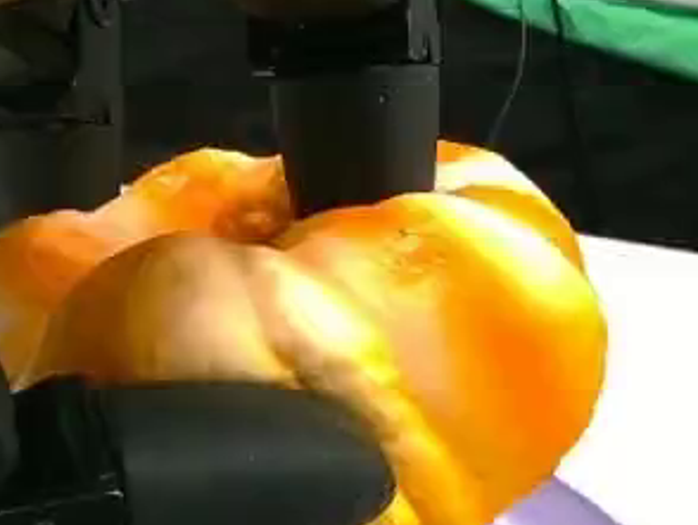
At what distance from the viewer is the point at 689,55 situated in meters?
0.808

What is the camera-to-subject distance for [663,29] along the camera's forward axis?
2.639 feet

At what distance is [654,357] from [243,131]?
0.434 meters

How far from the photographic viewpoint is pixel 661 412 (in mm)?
412

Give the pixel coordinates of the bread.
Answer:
[333,352]

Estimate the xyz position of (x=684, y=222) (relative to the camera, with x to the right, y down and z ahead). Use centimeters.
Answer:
(30.9, -3.9, 88.0)

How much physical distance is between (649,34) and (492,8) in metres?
0.136

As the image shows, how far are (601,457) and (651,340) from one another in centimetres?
11.8

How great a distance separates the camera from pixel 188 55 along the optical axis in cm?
76.3

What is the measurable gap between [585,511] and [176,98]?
0.572 metres

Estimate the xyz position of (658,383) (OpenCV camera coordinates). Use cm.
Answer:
(13.8, 5.4, 43.5)

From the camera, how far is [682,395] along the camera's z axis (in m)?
0.429

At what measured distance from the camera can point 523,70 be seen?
0.824m

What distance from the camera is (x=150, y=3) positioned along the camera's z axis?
745mm

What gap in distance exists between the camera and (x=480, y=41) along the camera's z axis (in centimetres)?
81.6
